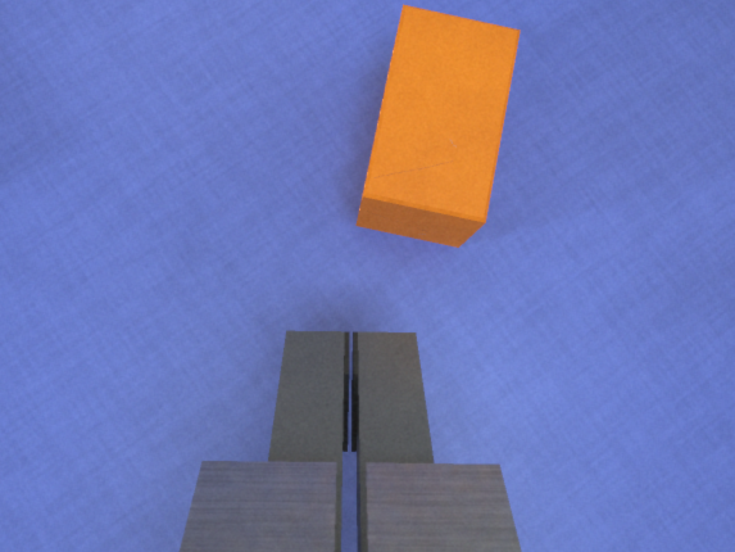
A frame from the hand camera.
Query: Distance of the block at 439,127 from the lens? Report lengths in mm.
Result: The camera is 174 millimeters from the block at 439,127.
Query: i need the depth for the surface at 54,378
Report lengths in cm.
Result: Approximately 19 centimeters.
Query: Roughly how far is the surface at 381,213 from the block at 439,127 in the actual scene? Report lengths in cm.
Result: Around 3 centimeters.
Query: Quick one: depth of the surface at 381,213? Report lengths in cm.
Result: Roughly 18 centimeters.
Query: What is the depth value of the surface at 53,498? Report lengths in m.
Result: Somewhere near 0.19 meters.
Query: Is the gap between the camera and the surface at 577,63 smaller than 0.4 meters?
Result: Yes.
